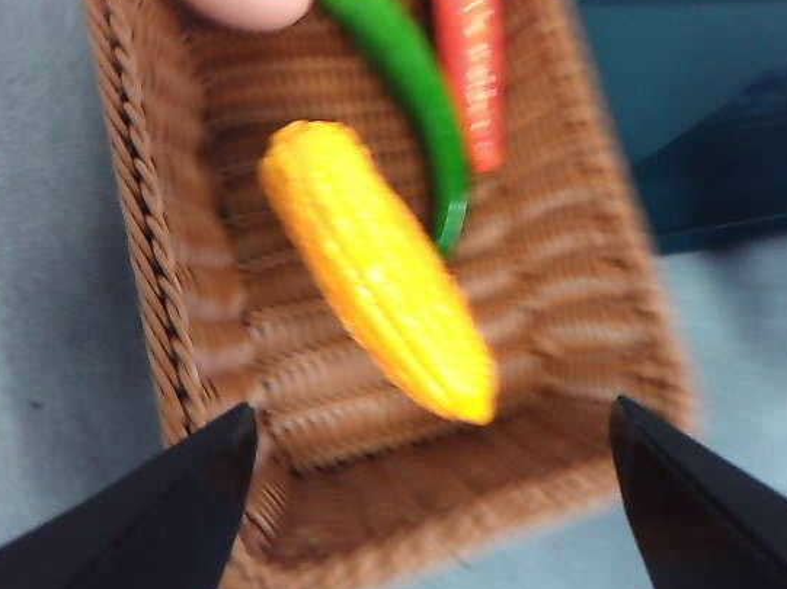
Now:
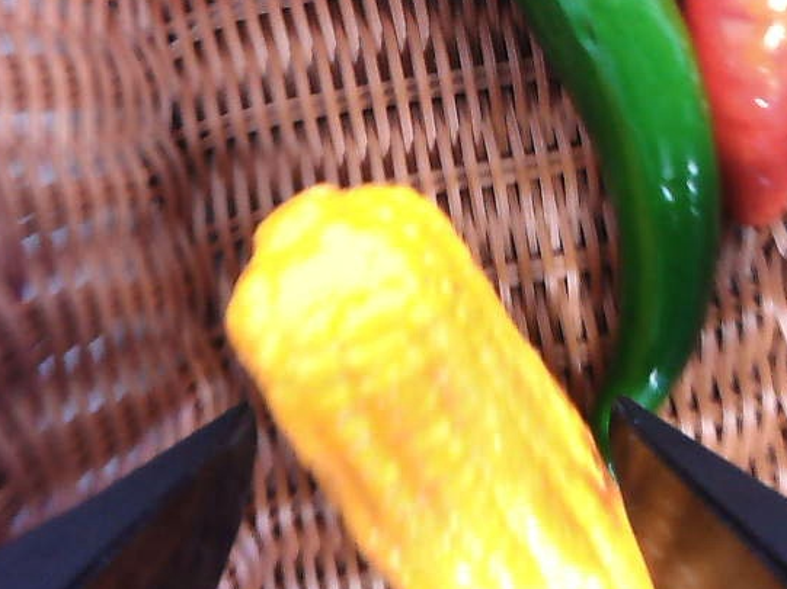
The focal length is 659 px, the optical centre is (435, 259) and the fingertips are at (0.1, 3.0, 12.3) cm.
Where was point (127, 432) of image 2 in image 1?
[196, 236]
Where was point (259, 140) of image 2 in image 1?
[249, 129]
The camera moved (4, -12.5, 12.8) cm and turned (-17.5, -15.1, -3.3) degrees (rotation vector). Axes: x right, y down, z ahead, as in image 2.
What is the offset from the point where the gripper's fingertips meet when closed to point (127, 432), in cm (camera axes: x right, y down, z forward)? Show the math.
Same point in image 1: (196, 236)
Lens distortion: small
Without the rotation = (196, 236) rotated by (17.5, 15.1, 3.3) degrees = (380, 23)
Parallax in y = 23 - 432 = -409 px
Pixels from centre = 23 - 259 = -236 px
Depth = (focal length * move down - pixels from centre * move ahead) / parallax = (659 * (-12.5) - (-236) * 12.8) / (-409) = (-8237.5 - (-3020.8)) / (-409) = -5216.7 / (-409) = 12.8 cm
Right of the camera = (x - centre x) * depth / focal length = (127 - 435) * 12.8 / 659 = -6.0 cm
Down from the camera = (y - centre y) * depth / focal length = (432 - 259) * 12.8 / 659 = 3.4 cm
From the fingertips = (right, down, depth) - fingertips = (-6.0, 3.4, 12.8) - (0.1, 3.0, 12.3) = (-6.1, 0.4, 0.5) cm
Between the fingers? no
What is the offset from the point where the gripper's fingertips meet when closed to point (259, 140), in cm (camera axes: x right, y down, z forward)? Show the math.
Same point in image 1: (249, 129)
Lens distortion: small
Without the rotation = (249, 129) rotated by (17.5, 15.1, 3.3) degrees = (432, -99)
Parallax in y = -99 - 140 = -239 px
Pixels from centre = -99 - 259 = -358 px
Depth = (focal length * move down - pixels from centre * move ahead) / parallax = (659 * (-12.5) - (-358) * 12.8) / (-239) = (-8237.5 - (-4582.4)) / (-239) = -3655.1 / (-239) = 15.3 cm
Right of the camera = (x - centre x) * depth / focal length = (259 - 435) * 15.3 / 659 = -4.1 cm
Down from the camera = (y - centre y) * depth / focal length = (140 - 259) * 15.3 / 659 = -2.8 cm
From the fingertips = (right, down, depth) - fingertips = (-4.1, -2.8, 15.3) - (0.1, 3.0, 12.3) = (-4.2, -5.8, 3.0) cm
Between the fingers? no
